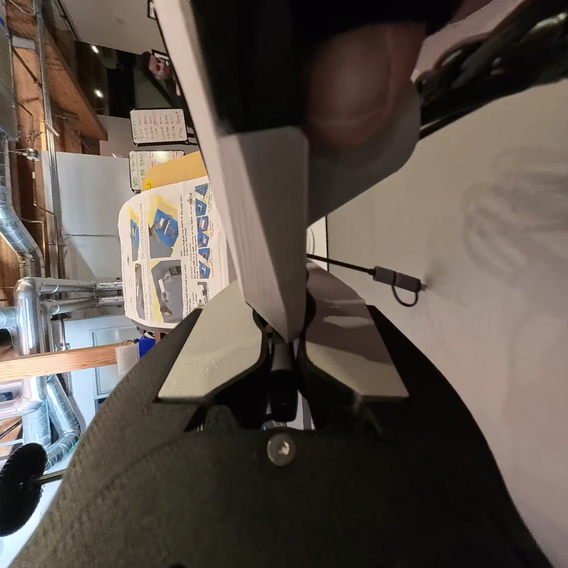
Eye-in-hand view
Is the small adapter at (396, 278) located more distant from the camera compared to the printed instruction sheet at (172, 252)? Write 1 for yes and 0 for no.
0
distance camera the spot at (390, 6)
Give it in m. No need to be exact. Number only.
0.04
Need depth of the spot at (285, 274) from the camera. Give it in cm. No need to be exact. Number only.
6
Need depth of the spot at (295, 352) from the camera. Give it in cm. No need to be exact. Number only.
9
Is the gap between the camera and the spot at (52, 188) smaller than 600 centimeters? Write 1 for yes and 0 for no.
1
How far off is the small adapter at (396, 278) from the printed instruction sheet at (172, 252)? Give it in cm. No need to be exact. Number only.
40
